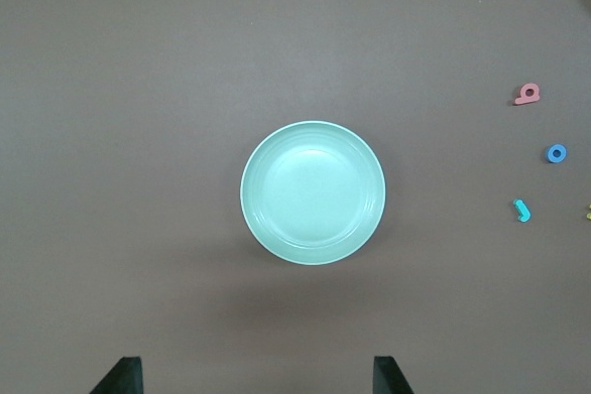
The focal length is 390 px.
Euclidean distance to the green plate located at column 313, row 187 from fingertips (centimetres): 40.4
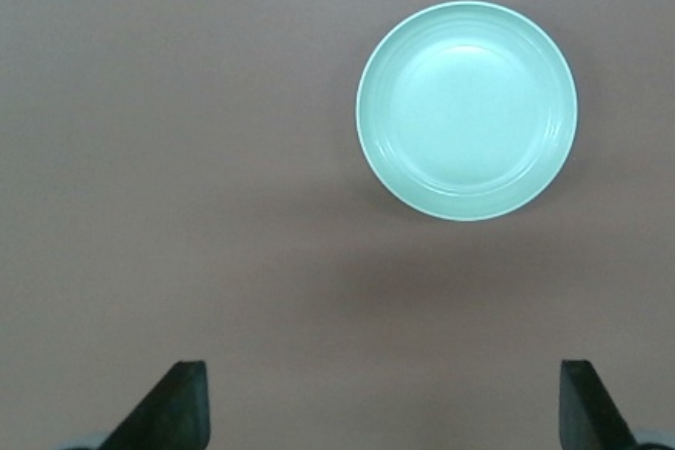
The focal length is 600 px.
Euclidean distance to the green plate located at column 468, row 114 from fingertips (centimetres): 40.2
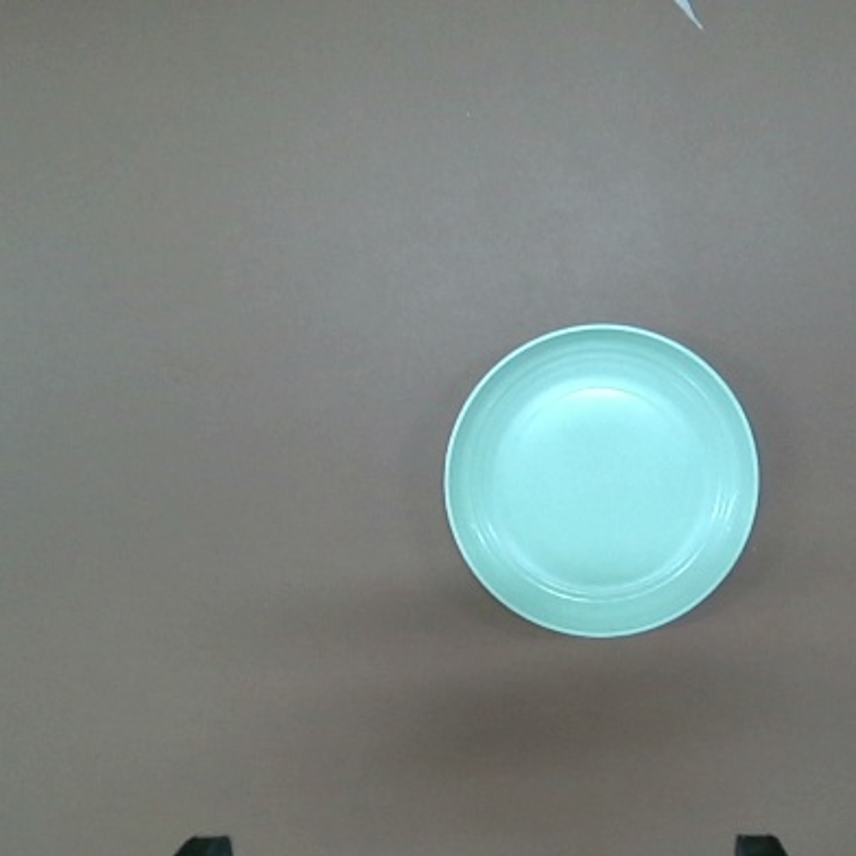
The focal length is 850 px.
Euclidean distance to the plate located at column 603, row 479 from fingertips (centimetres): 40.3
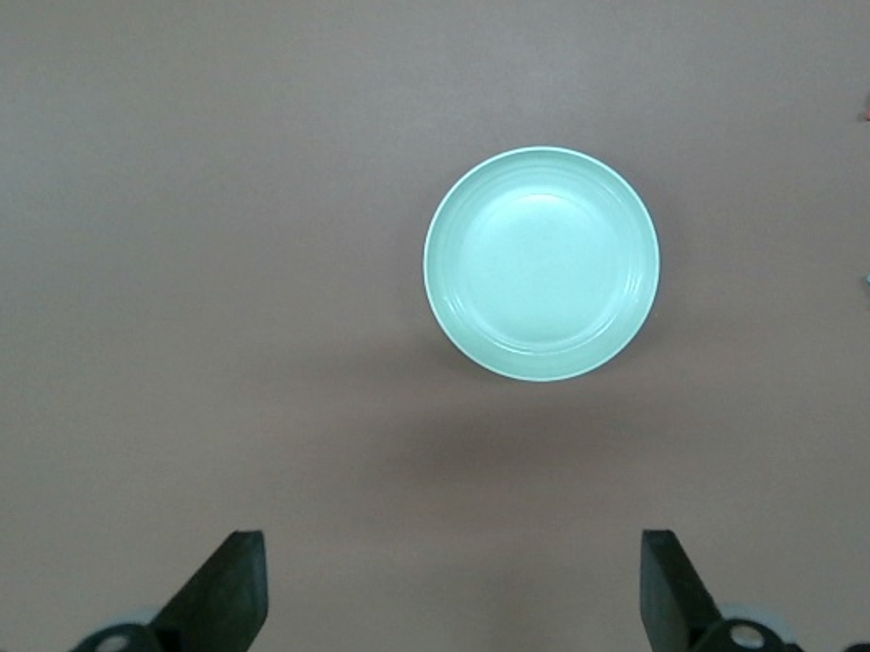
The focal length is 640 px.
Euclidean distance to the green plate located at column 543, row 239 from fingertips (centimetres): 40.5
